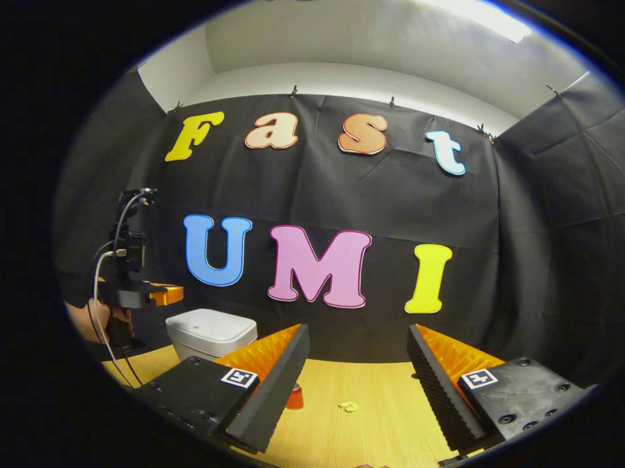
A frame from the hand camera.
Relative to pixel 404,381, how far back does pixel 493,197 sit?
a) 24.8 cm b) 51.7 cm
a
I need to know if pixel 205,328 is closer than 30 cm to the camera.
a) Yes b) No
b
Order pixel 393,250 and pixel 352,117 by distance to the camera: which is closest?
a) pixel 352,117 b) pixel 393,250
b
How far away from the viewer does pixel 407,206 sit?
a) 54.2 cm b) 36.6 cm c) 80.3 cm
c
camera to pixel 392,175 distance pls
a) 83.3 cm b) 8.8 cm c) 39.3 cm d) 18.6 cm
a
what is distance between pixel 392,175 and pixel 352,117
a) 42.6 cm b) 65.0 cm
a
